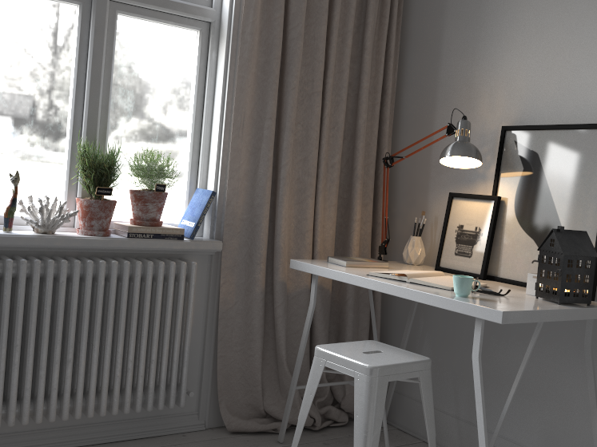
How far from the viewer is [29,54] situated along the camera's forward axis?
8.71 ft

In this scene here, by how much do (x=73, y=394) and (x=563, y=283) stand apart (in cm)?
179

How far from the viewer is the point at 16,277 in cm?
251

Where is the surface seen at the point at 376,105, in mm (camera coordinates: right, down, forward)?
(366, -552, 3309)

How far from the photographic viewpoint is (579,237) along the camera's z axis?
7.62 ft

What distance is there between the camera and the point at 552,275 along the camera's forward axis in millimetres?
2304

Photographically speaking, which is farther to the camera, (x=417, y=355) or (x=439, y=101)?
(x=439, y=101)

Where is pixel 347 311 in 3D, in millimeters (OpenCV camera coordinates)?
(220, 398, 3216)

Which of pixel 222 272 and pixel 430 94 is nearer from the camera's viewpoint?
pixel 222 272

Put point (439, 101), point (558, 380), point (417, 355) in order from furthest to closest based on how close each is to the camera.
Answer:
point (439, 101)
point (558, 380)
point (417, 355)

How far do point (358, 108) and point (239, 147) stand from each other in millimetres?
622

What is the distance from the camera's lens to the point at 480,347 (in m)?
2.14

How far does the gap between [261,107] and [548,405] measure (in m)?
1.63

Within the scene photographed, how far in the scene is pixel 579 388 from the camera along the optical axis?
258 centimetres

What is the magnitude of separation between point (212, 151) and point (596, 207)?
1537 mm

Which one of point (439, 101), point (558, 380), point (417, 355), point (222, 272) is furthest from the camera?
point (439, 101)

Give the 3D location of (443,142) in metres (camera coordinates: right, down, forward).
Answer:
(0.65, -0.36, 3.17)

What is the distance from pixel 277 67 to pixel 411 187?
864 mm

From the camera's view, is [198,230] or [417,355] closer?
[417,355]

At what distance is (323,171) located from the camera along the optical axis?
3147mm

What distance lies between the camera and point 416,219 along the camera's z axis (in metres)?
3.18

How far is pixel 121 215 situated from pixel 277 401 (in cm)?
105

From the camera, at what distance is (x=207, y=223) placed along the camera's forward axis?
10.00 ft
